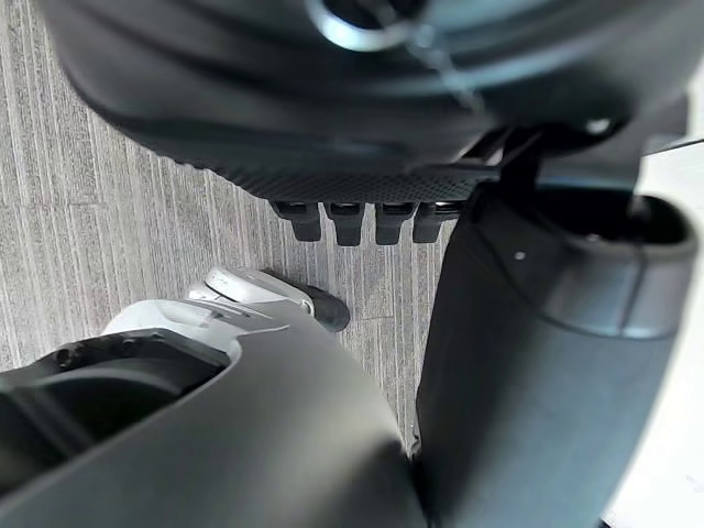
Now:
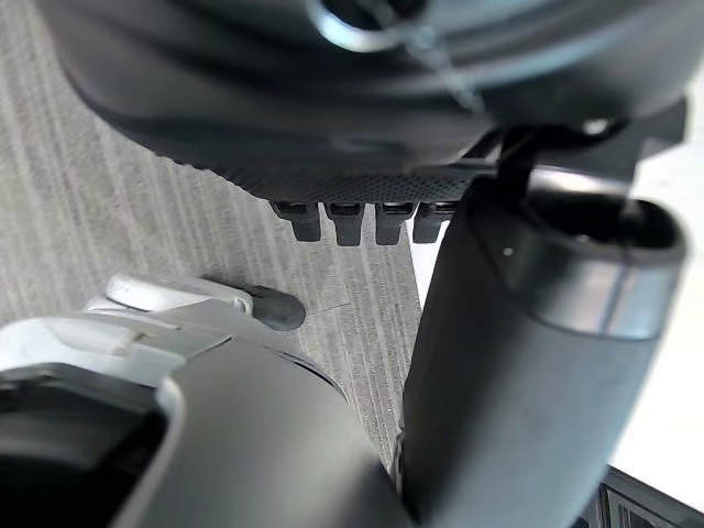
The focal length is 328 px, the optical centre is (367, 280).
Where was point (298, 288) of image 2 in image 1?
[347, 294]
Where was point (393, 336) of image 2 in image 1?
hidden
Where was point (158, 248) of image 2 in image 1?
[232, 237]
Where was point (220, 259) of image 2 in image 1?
[283, 255]
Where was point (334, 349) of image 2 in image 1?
[371, 357]
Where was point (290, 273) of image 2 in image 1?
[343, 279]
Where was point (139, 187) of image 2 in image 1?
[224, 181]
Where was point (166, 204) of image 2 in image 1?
[245, 199]
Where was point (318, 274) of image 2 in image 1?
[368, 284]
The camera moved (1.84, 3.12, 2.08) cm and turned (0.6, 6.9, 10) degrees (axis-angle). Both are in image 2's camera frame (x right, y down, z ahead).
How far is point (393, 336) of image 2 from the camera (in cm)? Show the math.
In image 1: hidden, so can't triangulate
Depth ≈ 66.1 cm
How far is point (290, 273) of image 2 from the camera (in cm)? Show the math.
In image 1: (343, 279)
Lens distortion: small
With the camera's turn undone = (343, 279) rotated by (-0.6, -6.9, -10) degrees = (303, 290)
Shift in y = 290 − 273 = 17 px
Pixels from centre = 290 − 280 = 10 px
Depth = (focal length × move down − pixels from centre × move ahead) ÷ shift = (328 × 3.12 − 10 × 2.08) ÷ 17 = (1023.36 − 20.8) ÷ 17 = 1002.56 ÷ 17 = 59.0 cm
